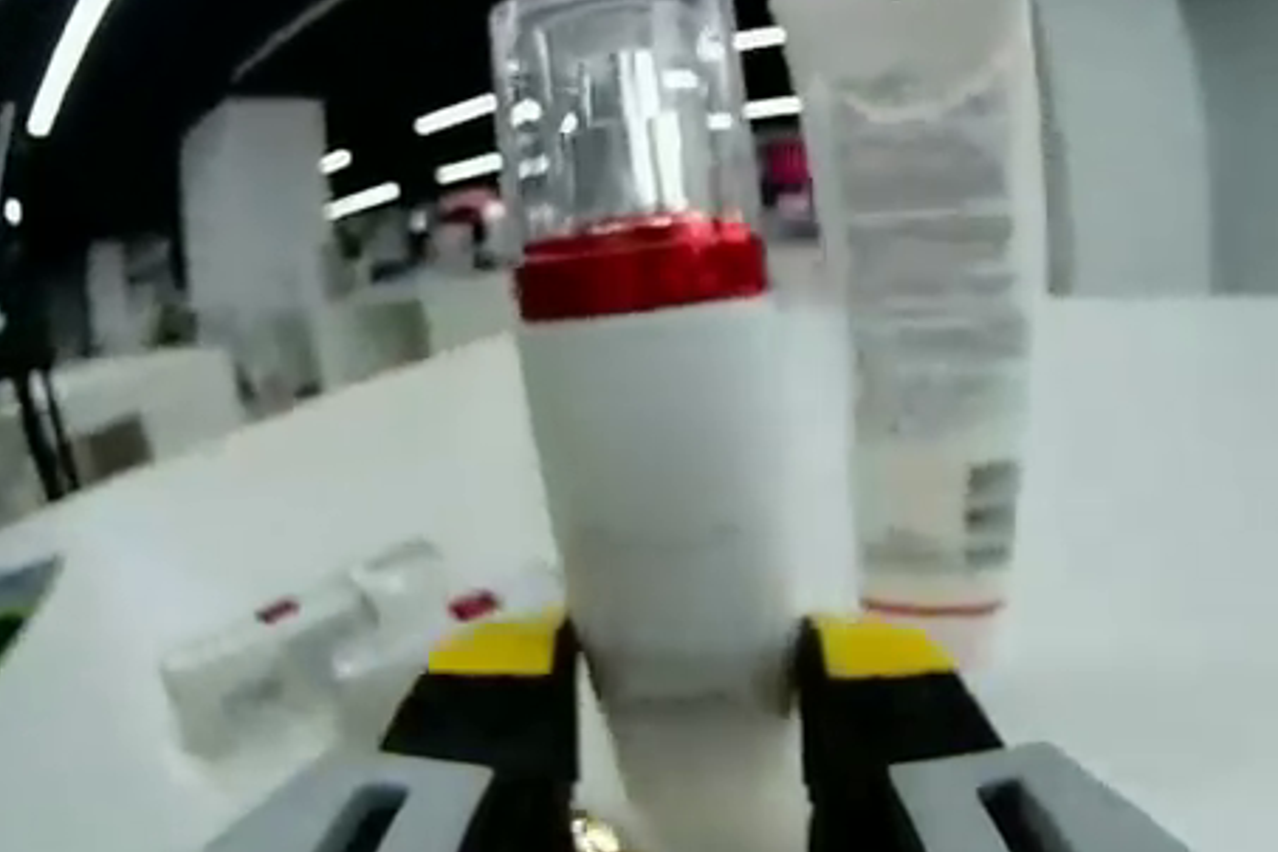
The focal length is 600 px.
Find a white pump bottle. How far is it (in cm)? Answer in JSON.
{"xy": [644, 444], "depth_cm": 8.4}
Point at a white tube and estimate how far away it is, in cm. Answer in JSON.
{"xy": [918, 286], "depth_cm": 12.0}
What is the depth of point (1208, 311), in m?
0.568
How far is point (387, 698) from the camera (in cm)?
13.7
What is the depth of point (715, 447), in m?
0.086
